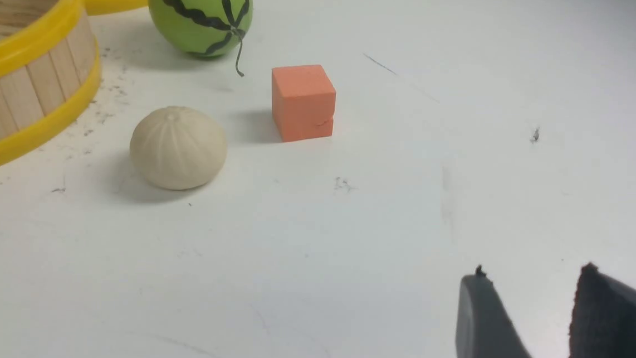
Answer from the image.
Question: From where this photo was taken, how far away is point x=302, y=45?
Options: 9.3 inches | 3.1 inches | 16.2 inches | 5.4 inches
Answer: 16.2 inches

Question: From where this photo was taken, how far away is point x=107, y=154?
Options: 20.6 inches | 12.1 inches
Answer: 12.1 inches

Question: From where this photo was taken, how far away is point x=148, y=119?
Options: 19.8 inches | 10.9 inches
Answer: 10.9 inches

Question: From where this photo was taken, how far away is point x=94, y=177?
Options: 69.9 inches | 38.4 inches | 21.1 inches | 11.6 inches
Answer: 11.6 inches

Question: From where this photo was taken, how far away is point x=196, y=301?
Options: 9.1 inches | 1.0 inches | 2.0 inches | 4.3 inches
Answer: 9.1 inches

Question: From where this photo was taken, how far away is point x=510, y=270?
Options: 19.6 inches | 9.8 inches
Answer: 9.8 inches

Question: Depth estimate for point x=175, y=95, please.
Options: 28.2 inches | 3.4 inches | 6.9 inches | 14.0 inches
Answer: 14.0 inches

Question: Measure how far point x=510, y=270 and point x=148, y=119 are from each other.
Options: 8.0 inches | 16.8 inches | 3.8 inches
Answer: 8.0 inches

